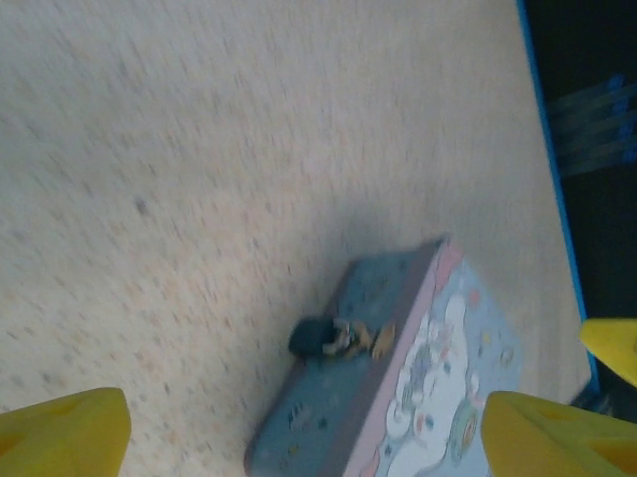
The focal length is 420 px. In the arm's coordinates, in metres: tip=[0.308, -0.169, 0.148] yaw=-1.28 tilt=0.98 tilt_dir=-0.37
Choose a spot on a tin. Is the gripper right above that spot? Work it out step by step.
Tin: at (437, 375)
Where the gripper would land: (110, 384)
Offset right in the picture ≈ 0.151 m
Offset up in the picture ≈ 0.003 m
Picture right, in the arm's axes = (cos(yaw), sin(yaw)) = (cos(-1.28), sin(-1.28)) = (0.287, -0.958)
Picture up, in the arm's axes = (-sin(yaw), cos(yaw)) = (0.958, 0.287)
Move = offset right × picture right + offset up × picture up = 0.151 × (0.287, -0.958) + 0.003 × (0.958, 0.287) = (0.046, -0.144) m
Goal = tip + move = (0.308, -0.169) + (0.046, -0.144) = (0.354, -0.313) m
Distance to move = √(0.046² + (-0.144)²) = 0.151 m
Lined up (within 0.02 m)? 0.151 ≥ 0.02, so no
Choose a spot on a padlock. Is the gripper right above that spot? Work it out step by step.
Padlock: at (315, 336)
Where the gripper would land: (110, 384)
Offset right in the picture ≈ 0.109 m
Offset up in the picture ≈ 0.025 m
Picture right, in the arm's axes = (cos(yaw), sin(yaw)) = (cos(-1.28), sin(-1.28)) = (0.287, -0.958)
Picture up, in the arm's axes = (-sin(yaw), cos(yaw)) = (0.958, 0.287)
Move = offset right × picture right + offset up × picture up = 0.109 × (0.287, -0.958) + 0.025 × (0.958, 0.287) = (0.055, -0.097) m
Goal = tip + move = (0.308, -0.169) + (0.055, -0.097) = (0.363, -0.266) m
Distance to move = √(0.055² + (-0.097)²) = 0.112 m
Lined up (within 0.02 m)? 0.112 ≥ 0.02, so no
